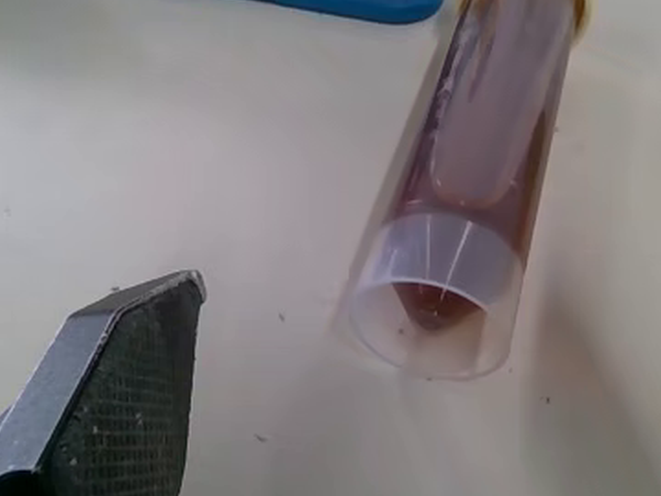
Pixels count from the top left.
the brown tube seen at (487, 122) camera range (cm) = 14.2
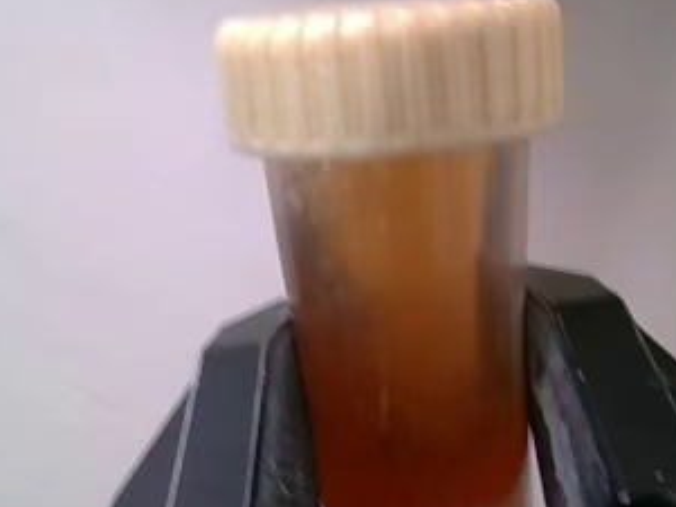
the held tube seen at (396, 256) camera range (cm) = 8.0
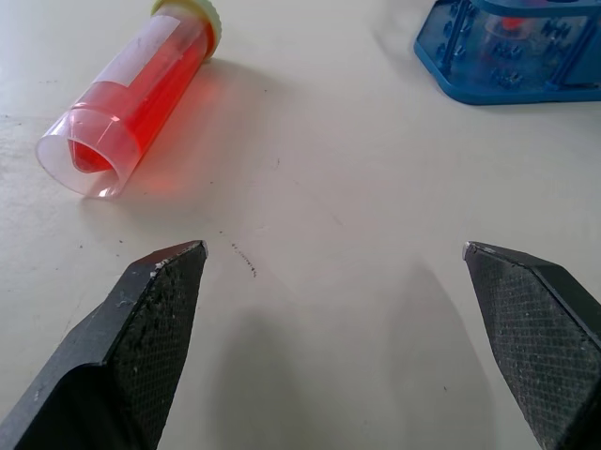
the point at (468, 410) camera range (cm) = 9.2
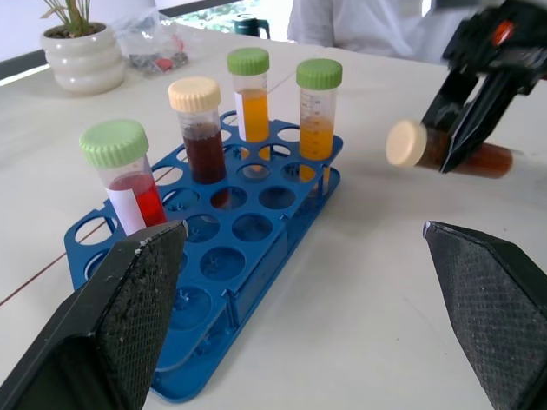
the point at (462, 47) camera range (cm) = 23.9
